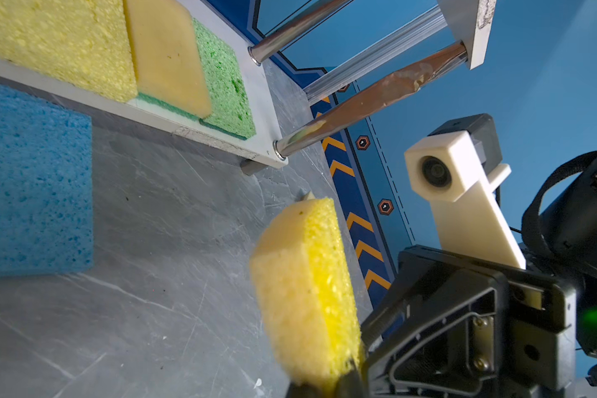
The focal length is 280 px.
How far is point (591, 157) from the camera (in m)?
0.187
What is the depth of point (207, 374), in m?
0.267
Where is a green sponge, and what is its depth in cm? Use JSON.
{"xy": [231, 117], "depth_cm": 30.1}
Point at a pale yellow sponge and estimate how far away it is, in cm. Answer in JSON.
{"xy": [52, 25], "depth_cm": 17.1}
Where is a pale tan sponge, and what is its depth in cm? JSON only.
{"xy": [169, 74], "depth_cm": 23.9}
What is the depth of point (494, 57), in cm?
73.6
